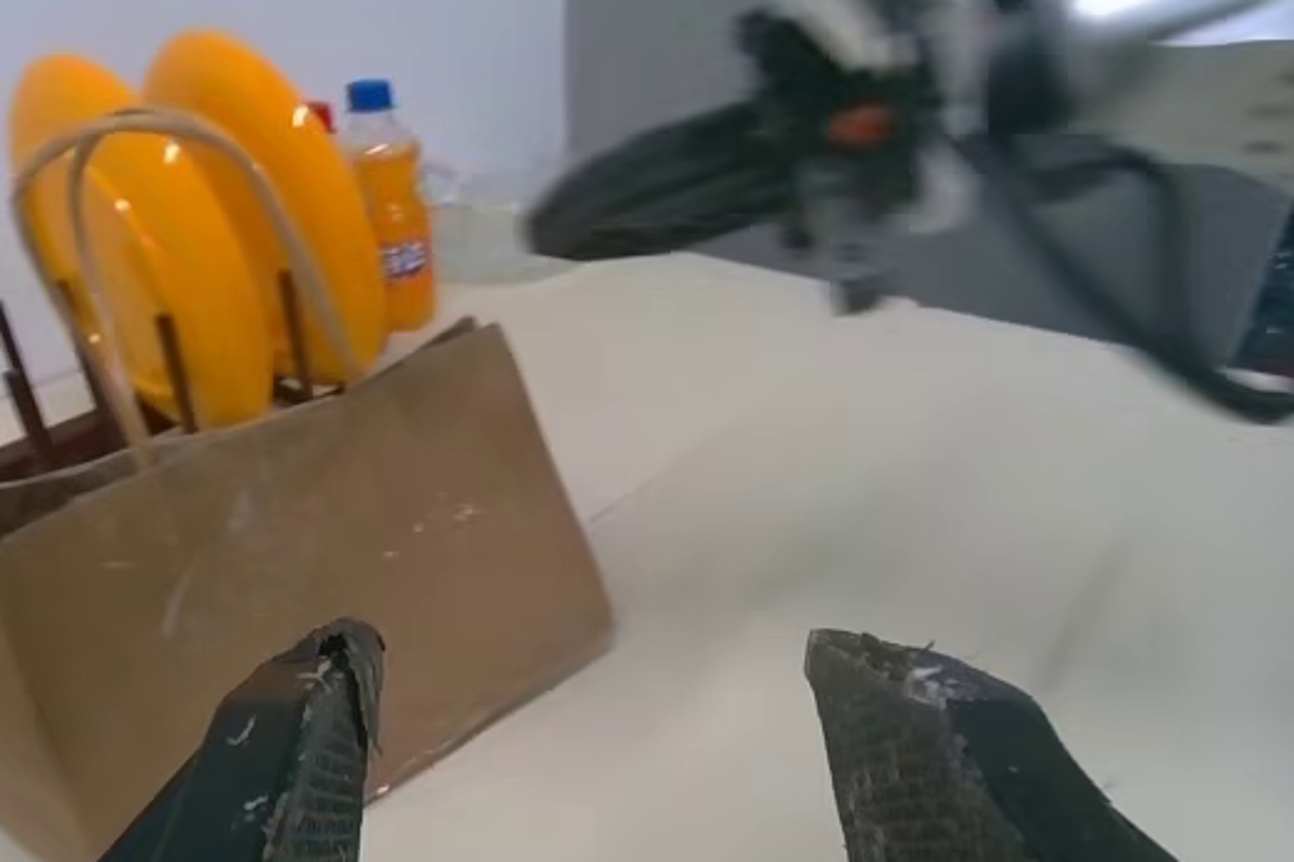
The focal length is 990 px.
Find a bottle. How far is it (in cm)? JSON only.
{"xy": [388, 155], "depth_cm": 64.9}
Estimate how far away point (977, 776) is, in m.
0.07
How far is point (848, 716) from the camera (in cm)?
9.3
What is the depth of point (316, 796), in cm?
7.5
